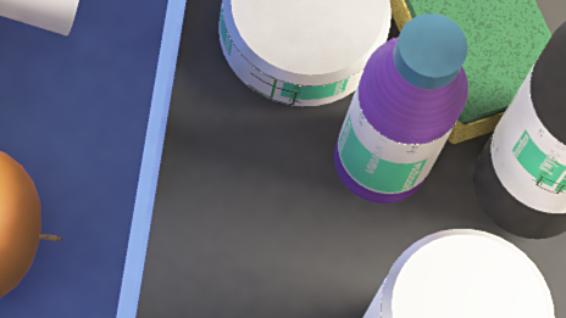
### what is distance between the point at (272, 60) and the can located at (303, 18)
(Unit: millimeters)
28 mm

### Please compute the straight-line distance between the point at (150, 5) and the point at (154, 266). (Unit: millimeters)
139 mm

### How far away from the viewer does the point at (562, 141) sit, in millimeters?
694 mm

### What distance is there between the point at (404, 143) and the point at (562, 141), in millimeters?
73 mm

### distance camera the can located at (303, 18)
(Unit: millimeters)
793 mm

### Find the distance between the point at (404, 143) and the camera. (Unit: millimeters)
725 mm

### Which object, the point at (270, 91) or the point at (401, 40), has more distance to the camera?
The point at (270, 91)

